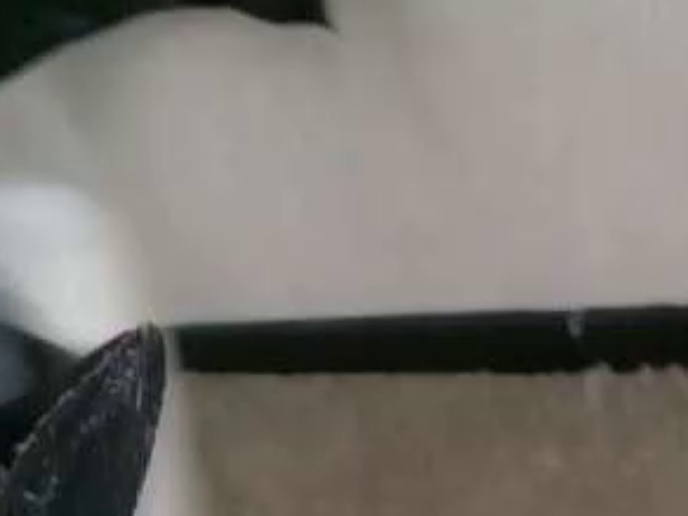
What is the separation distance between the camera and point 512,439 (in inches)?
23.94

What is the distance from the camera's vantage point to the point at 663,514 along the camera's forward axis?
1.727ft

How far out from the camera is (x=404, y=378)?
68.2cm

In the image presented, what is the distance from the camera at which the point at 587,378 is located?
23.96 inches

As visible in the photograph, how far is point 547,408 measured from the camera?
609 mm
